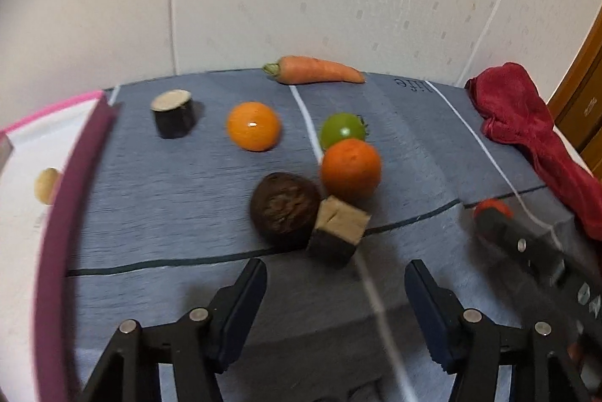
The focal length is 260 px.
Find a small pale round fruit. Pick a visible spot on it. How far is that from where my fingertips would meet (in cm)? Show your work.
Where the fingertips would meet: at (335, 261), depth ≈ 13.1 cm
Small pale round fruit: at (341, 126), depth ≈ 17.4 cm
Forward = object depth - fingertip depth = 17.4 - 13.1 = 4.3 cm
Right of the fingertips ≈ 0.4 cm
Down from the fingertips ≈ -8.1 cm
Straight-line distance = √(forward² + right² + down²) = √(4.3² + 0.4² + (-8.1)²) = 9.2 cm
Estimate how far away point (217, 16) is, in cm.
18.9
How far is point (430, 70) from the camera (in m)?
0.32
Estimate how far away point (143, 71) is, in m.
0.20
